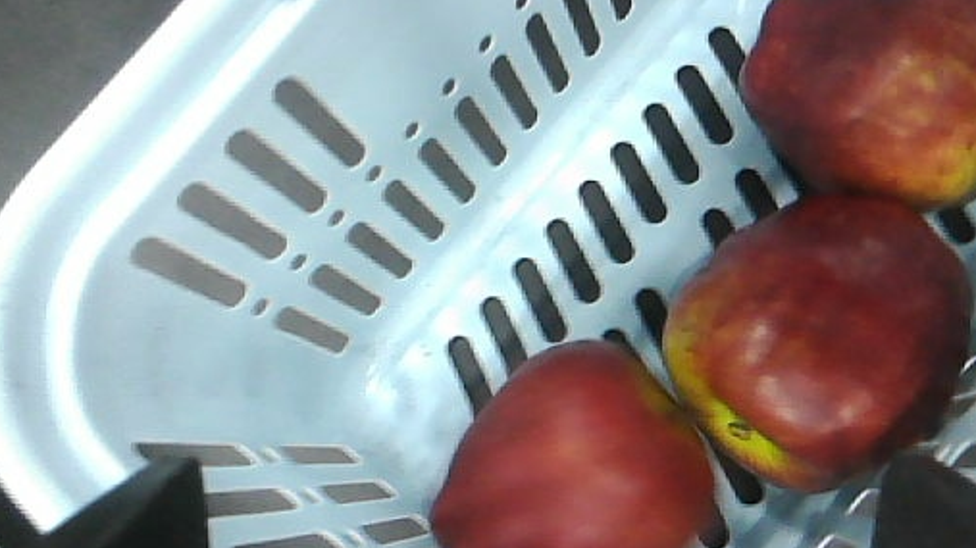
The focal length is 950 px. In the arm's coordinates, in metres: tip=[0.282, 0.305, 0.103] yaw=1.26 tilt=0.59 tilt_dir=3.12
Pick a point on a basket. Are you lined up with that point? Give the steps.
Basket: at (437, 137)
Where the gripper would land: (634, 500)
Offset right in the image ≈ -0.057 m
Offset up in the image ≈ 0.103 m
Image right, in the arm's axes = (cos(yaw), sin(yaw)) = (cos(1.26), sin(1.26)) = (0.306, 0.952)
Image up, in the arm's axes = (-sin(yaw), cos(yaw)) = (-0.952, 0.306)
Move = offset right × image right + offset up × image up = -0.057 × (0.306, 0.952) + 0.103 × (-0.952, 0.306) = (-0.115, -0.023) m
Goal = tip + move = (0.282, 0.305) + (-0.115, -0.023) = (0.167, 0.282) m
Length of the move = √((-0.115)² + (-0.023)²) = 0.117 m
Lined up (within 0.02 m)? 0.117 ≥ 0.02, so no
